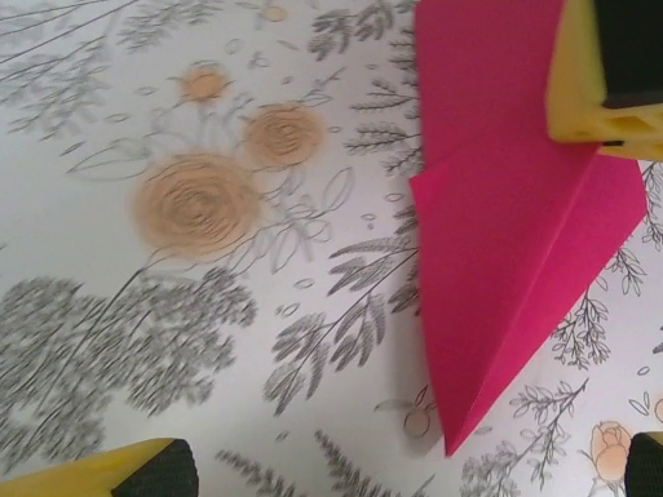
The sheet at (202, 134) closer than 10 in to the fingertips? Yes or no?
yes

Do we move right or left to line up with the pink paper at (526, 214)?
Confirmed: right.

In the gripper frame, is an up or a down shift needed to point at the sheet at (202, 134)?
It's up.

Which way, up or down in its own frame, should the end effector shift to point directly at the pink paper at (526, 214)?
Go up.

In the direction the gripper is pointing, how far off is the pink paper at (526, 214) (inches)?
The pink paper at (526, 214): 2.4 in.

